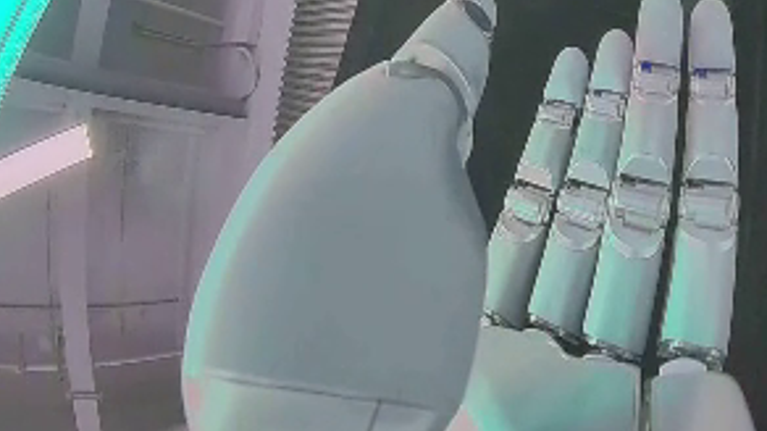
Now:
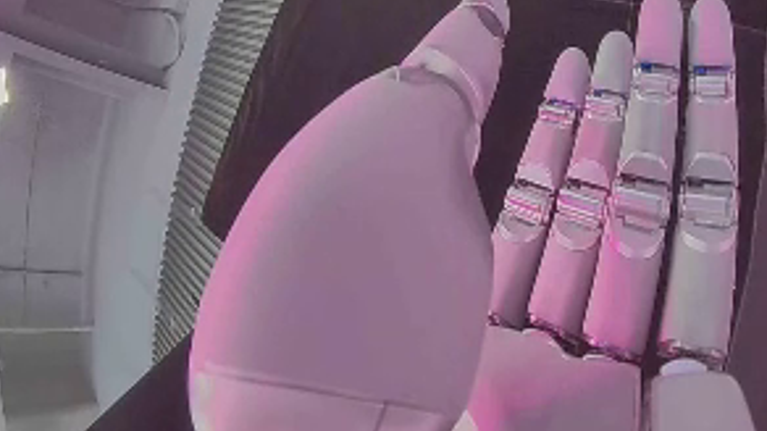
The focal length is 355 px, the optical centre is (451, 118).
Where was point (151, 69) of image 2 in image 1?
[229, 102]
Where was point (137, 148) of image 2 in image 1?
[223, 179]
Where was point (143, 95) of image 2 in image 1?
[224, 128]
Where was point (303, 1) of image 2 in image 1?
[374, 12]
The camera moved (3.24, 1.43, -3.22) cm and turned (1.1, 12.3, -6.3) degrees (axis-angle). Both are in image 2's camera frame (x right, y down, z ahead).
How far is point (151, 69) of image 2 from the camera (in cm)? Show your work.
In image 1: (229, 102)
Lens distortion: too large to triangulate
Depth by eye ≈ 128.4 cm
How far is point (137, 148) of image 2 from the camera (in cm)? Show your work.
In image 1: (223, 179)
Lens distortion: too large to triangulate
Depth by eye ≈ 122.6 cm
